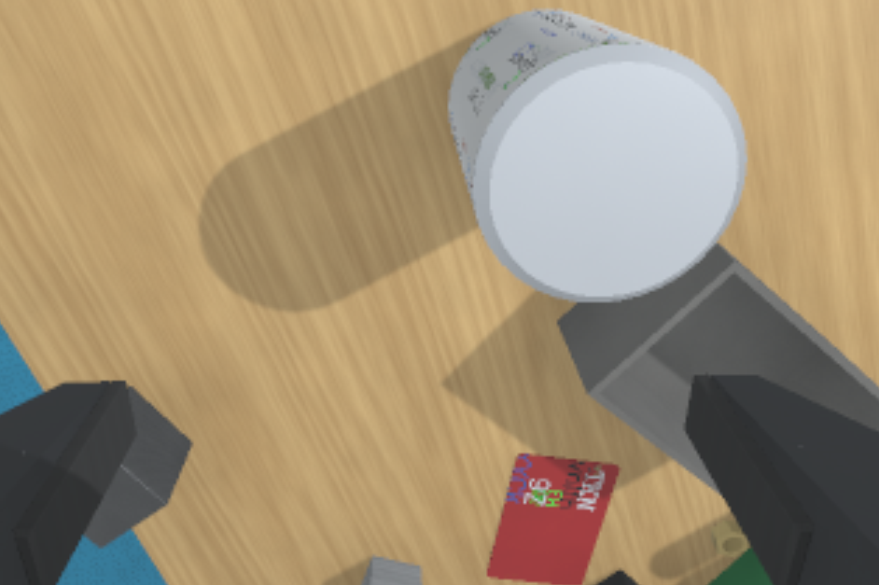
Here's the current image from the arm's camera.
the can side relative to gripper (left/right): right
forward end effector travel left to the can: 0.106 meters
fingertip-to-nut lateral offset: right 0.174 meters
the nut offset above or below gripper aim (wrist camera): down 0.246 meters
the card vertical displacement from gripper boresight, wrist camera: down 0.231 meters
